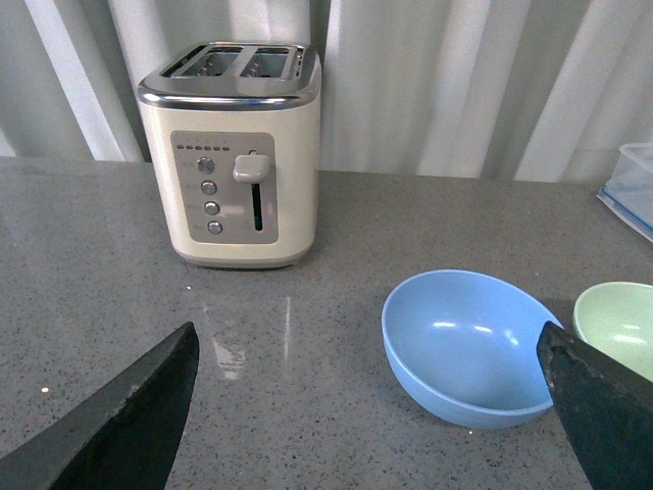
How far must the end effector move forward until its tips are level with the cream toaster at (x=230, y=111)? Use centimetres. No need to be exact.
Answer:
26 centimetres
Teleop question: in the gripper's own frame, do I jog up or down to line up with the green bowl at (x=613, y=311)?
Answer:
Down
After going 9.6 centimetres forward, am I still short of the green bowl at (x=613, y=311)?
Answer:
Yes
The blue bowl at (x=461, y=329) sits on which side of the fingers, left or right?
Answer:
Right
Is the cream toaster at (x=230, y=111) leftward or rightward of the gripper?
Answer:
Left
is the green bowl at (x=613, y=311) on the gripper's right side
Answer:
Yes
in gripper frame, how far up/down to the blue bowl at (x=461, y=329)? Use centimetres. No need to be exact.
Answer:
16 centimetres down
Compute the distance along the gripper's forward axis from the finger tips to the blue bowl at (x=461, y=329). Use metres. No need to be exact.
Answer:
0.19 metres
